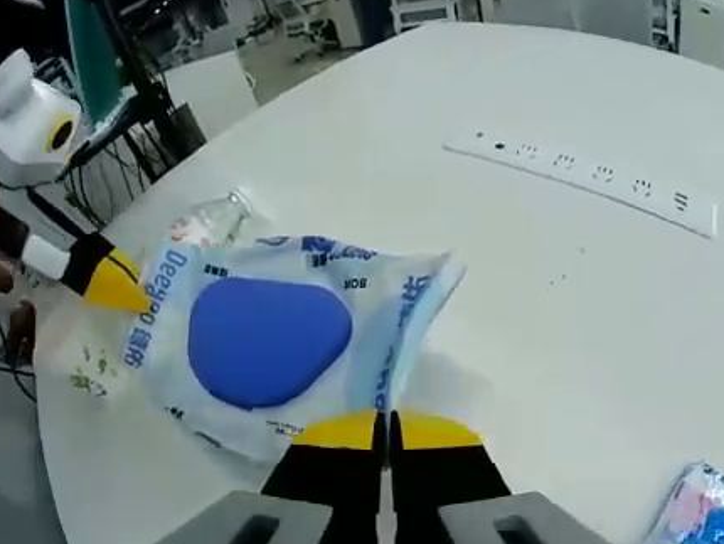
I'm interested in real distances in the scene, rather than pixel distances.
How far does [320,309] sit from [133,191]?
1795mm

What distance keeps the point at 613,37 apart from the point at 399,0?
228.1cm

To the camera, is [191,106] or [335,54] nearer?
[191,106]

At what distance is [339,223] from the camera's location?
32.3 cm

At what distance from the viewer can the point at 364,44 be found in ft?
10.547

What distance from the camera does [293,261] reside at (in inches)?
7.90

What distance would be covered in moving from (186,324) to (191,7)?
602.3 cm

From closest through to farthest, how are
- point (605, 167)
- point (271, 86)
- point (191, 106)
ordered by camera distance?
point (605, 167)
point (191, 106)
point (271, 86)

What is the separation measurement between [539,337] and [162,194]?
56.1cm

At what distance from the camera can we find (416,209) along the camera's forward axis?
12.01 inches

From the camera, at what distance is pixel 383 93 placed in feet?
1.674

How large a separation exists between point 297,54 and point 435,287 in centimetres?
515.5

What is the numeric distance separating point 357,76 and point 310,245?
0.539 metres

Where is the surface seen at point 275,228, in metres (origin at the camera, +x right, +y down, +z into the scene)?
(-0.087, -0.043, 0.347)

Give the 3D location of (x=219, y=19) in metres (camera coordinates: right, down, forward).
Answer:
(-2.276, -3.855, 4.158)

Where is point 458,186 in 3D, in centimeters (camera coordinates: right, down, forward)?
(8.9, -7.8, 31.1)

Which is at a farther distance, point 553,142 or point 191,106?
point 191,106

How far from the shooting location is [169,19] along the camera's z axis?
3.772 m

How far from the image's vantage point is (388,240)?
0.953 feet

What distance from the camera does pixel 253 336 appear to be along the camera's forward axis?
0.575 feet

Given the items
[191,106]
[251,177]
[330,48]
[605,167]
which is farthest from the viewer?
[330,48]

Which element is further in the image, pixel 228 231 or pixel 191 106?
pixel 191 106

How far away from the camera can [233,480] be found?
189 millimetres
